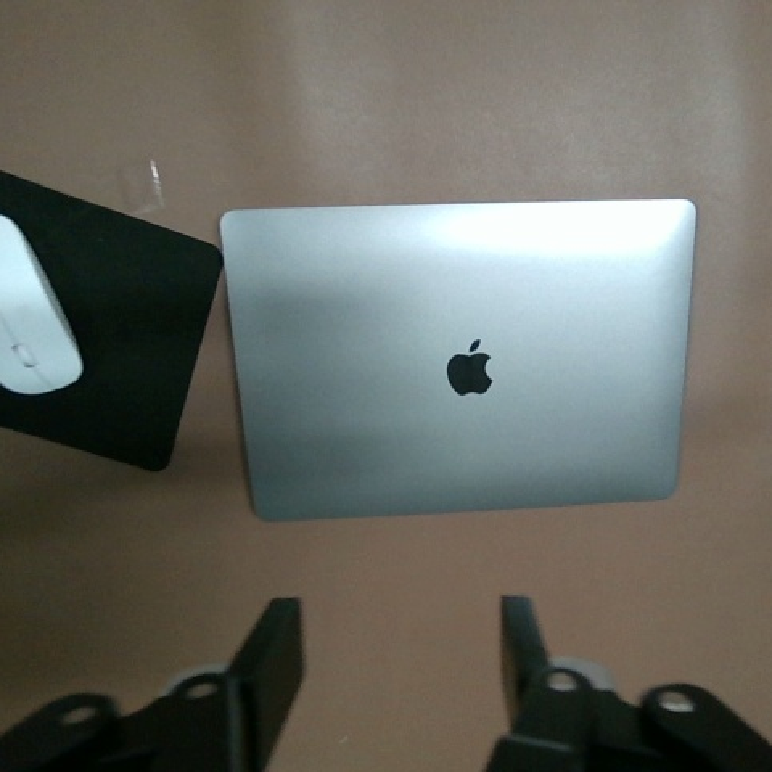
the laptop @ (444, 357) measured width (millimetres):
209
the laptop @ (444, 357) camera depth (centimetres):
41.5
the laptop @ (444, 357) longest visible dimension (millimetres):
301
